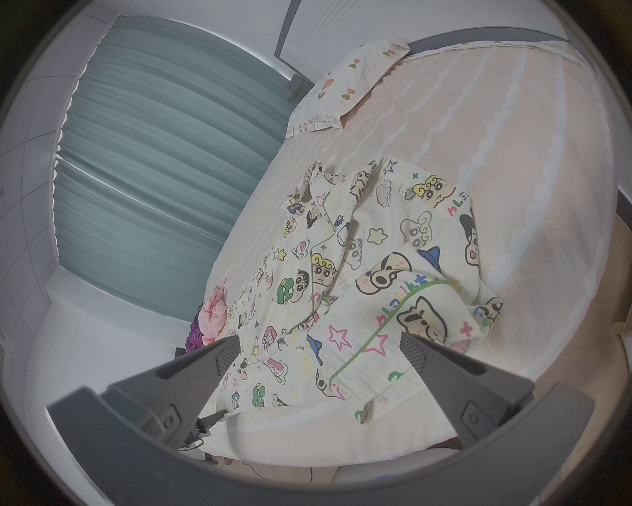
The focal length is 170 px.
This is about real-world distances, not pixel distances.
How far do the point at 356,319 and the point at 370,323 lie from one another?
0.01 meters

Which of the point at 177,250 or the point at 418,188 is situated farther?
the point at 177,250

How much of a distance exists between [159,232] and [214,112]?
1.28m

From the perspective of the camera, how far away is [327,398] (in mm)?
153

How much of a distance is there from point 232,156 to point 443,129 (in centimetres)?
161.0

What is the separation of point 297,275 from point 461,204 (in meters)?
0.24

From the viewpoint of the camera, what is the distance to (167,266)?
157.3cm

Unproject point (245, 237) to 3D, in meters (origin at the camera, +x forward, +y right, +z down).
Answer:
(0.778, -0.335, -0.075)

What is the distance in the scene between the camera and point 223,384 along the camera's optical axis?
0.32m

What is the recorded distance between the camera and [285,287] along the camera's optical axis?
310mm

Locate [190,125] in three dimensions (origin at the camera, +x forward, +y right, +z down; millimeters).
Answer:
(1011, -1054, -1081)

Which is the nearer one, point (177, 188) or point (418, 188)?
point (418, 188)

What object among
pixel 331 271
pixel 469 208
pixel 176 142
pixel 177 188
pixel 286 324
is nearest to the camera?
pixel 469 208

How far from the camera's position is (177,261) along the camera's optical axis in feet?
5.26

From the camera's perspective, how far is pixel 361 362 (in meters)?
0.13

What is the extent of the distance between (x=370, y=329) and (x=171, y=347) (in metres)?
2.90

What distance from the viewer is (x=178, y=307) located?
6.268 feet

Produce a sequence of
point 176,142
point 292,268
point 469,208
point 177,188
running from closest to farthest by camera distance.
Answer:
point 469,208 → point 292,268 → point 176,142 → point 177,188

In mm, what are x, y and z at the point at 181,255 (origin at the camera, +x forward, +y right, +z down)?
(1588, -1488, 26)

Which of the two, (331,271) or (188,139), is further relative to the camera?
(188,139)

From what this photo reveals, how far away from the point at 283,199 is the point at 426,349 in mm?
544

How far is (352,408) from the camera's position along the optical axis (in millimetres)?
118

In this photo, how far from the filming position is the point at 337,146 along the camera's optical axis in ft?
1.24
